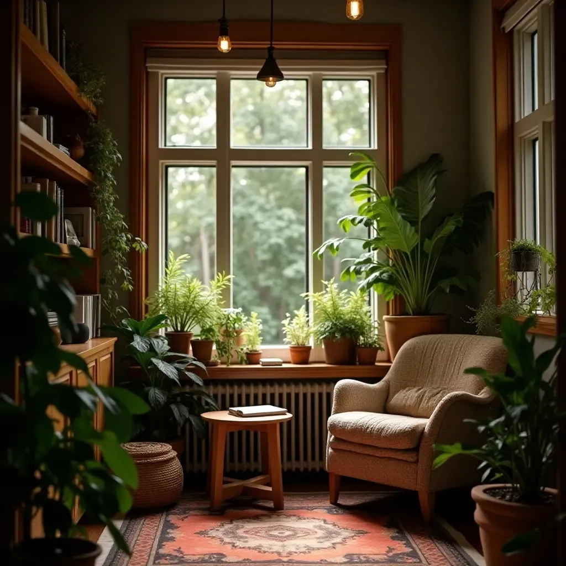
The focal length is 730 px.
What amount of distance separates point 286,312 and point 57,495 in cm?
231

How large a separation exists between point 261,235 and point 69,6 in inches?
80.9

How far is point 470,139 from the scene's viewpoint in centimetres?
515

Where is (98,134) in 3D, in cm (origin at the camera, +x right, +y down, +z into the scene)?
(-116, -93, 454)

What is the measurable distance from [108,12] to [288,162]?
161 centimetres

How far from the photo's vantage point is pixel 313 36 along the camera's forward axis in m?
5.06

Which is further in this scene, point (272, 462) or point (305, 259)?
point (305, 259)

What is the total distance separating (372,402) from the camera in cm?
443

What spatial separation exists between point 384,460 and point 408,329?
3.65 feet

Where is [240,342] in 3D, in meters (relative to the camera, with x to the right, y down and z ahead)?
(-0.29, 0.41, 4.97)

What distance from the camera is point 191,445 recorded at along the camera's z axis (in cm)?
488

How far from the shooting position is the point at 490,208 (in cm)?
477

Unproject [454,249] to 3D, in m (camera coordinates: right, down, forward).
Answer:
(1.20, -0.24, 5.11)

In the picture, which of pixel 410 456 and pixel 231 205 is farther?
pixel 231 205

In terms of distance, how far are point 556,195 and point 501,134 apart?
213cm

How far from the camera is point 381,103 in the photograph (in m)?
5.20

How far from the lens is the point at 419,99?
516cm

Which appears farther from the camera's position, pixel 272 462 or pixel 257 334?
pixel 257 334

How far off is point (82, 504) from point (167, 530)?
168 centimetres

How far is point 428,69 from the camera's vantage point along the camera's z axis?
5.16 meters

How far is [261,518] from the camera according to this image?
398cm
